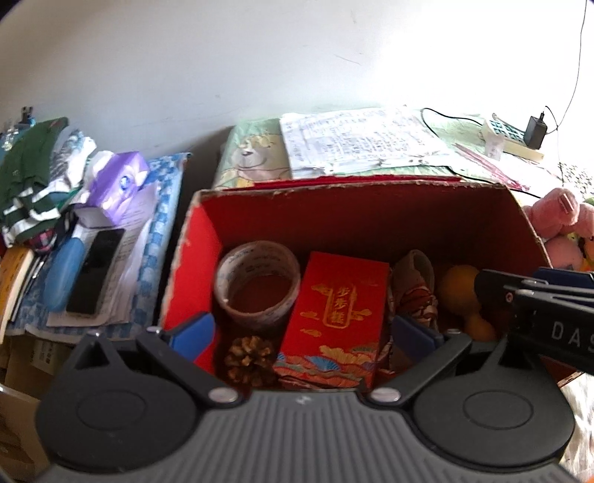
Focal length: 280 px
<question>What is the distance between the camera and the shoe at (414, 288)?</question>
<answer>around 25.0 cm</answer>
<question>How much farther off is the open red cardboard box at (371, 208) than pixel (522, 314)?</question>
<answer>around 15.7 cm</answer>
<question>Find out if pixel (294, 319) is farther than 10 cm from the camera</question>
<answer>yep</answer>
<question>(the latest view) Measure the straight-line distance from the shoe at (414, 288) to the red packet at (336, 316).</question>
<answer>around 8.2 cm</answer>
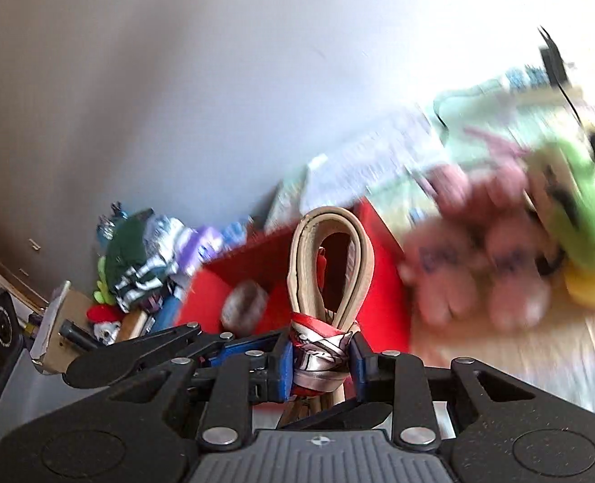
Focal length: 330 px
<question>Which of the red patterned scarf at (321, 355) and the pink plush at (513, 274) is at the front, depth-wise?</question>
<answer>the red patterned scarf</answer>
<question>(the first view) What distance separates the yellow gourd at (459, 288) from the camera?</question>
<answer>around 23.7 cm</answer>
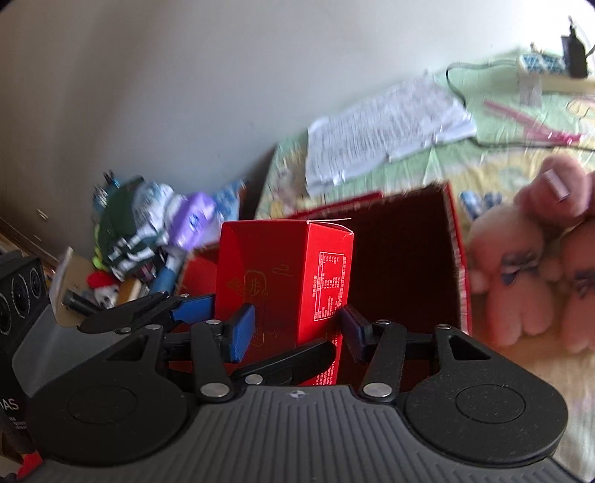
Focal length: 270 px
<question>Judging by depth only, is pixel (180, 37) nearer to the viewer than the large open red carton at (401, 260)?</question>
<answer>nope</answer>
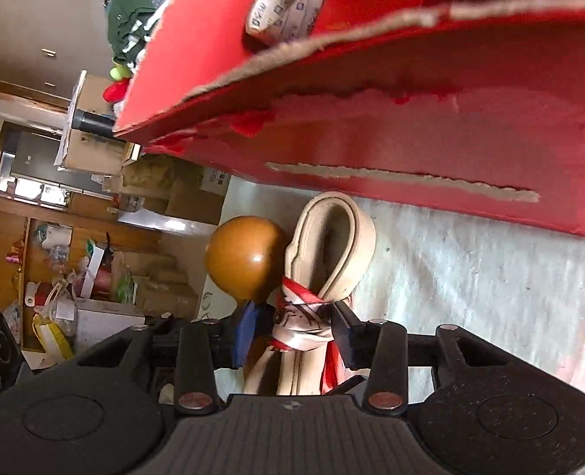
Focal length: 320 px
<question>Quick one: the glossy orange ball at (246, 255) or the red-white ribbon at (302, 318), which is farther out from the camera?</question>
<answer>the glossy orange ball</answer>
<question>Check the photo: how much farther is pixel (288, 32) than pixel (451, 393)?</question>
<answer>around 14.1 cm</answer>
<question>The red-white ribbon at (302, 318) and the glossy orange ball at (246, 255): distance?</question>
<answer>around 6.8 cm</answer>
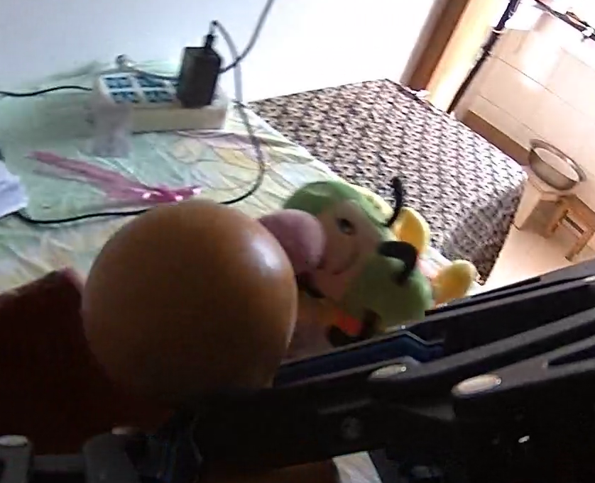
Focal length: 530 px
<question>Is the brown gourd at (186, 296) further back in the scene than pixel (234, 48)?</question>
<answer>nope</answer>
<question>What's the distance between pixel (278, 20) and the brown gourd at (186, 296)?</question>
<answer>around 89.9 cm</answer>
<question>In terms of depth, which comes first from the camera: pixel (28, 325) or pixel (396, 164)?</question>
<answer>pixel (28, 325)</answer>
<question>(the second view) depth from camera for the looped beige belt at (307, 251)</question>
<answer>around 13.6 cm</answer>
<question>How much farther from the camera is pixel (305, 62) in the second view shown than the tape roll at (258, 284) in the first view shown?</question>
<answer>32.3 cm</answer>
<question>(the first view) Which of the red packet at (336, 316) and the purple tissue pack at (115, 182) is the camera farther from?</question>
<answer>the purple tissue pack</answer>
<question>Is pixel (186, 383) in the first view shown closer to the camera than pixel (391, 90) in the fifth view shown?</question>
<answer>yep</answer>
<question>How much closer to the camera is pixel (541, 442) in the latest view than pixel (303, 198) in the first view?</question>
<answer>15.1 cm</answer>
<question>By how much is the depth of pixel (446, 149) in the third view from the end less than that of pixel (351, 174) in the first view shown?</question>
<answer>7.7 cm</answer>
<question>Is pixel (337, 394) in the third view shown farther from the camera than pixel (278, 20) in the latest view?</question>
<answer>nope</answer>
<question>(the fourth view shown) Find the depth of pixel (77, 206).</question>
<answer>around 294.2 cm</answer>
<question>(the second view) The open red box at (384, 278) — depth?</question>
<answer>around 32.9 cm</answer>
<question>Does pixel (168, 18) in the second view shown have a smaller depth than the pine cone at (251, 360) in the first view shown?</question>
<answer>nope</answer>
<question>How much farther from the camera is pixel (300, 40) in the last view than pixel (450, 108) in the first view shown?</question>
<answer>44.5 cm</answer>
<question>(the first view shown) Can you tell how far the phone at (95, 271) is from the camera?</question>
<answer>around 33.9 cm</answer>
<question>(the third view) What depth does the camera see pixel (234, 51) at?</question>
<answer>around 45.7 cm</answer>
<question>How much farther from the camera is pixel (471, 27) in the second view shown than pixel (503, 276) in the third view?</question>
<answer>30.9 cm</answer>
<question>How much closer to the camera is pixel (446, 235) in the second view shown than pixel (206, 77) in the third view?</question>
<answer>18.1 cm</answer>
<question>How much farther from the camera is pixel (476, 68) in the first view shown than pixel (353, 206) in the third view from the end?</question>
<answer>24.4 cm</answer>
